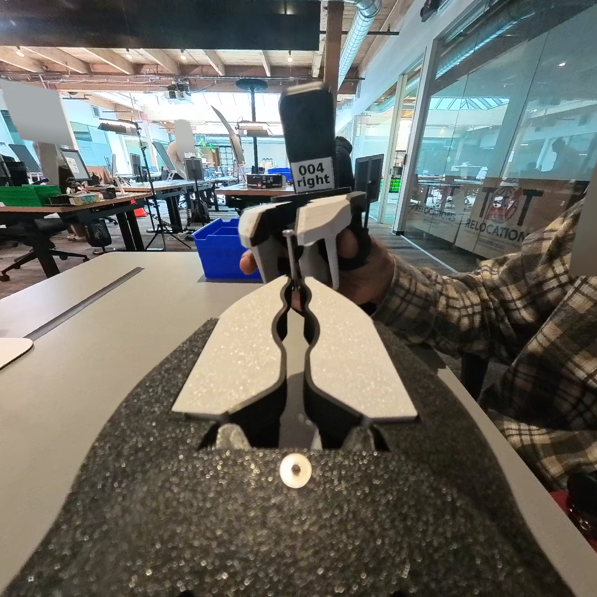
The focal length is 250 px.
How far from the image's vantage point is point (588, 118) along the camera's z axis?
1.554m

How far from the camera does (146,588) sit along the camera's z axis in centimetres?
3.6

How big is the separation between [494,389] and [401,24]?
5913mm

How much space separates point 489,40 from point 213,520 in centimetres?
375.7

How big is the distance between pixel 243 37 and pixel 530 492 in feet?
15.515

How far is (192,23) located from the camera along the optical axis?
10.413ft

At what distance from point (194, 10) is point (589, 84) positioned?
13.532ft

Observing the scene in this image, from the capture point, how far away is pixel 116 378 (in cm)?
30.1

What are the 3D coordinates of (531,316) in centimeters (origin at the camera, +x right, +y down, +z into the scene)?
(28.2, 2.1, 30.2)

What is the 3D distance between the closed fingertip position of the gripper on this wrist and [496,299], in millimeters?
317

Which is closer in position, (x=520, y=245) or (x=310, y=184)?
(x=310, y=184)

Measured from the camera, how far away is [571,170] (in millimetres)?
1668

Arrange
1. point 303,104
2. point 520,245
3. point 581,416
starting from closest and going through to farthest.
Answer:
1. point 303,104
2. point 581,416
3. point 520,245

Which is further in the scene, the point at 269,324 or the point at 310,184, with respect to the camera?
the point at 310,184

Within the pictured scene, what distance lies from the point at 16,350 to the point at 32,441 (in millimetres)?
186

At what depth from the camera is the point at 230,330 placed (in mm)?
89

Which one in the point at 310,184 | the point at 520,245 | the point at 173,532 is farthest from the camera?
the point at 520,245

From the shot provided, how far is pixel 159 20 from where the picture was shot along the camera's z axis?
3.180 metres

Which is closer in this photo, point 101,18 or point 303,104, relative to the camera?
point 303,104

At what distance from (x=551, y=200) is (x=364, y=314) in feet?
8.550

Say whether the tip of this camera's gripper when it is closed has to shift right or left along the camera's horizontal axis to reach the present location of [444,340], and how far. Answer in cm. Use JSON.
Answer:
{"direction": "right", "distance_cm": 19.4}

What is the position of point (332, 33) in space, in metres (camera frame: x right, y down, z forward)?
(0.409, -3.213, 3.036)

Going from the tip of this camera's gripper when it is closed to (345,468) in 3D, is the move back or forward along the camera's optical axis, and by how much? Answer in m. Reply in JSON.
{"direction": "back", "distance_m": 0.094}

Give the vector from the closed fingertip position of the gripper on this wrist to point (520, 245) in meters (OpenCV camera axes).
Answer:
(1.871, -0.438, 1.971)

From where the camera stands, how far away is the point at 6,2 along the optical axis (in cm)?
318.2

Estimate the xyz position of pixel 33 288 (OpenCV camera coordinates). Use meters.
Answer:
(-0.554, -0.021, 0.522)

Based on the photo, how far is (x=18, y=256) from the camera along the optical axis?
299.4 centimetres
